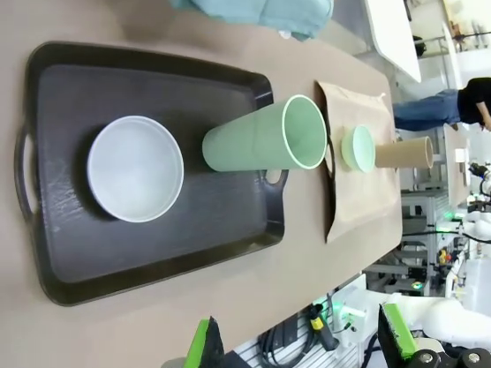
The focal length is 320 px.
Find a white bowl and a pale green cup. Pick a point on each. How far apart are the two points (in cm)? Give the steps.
White bowl: pixel (134, 166), depth ≈ 35.8 cm
Pale green cup: pixel (281, 136), depth ≈ 34.0 cm
Offset in the image plane ≈ 17.8 cm
Depth offset = 35.8 - 34.0 = 1.8 cm
Total distance = √(offset in the image plane² + depth offset²) = √(17.8² + 1.8²) = 17.9 cm
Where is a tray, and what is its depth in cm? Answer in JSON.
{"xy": [226, 215], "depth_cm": 50.6}
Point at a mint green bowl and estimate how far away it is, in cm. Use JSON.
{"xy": [358, 145], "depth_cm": 69.8}
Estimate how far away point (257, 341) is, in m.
0.745
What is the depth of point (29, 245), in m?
0.265
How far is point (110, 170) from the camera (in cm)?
33.4
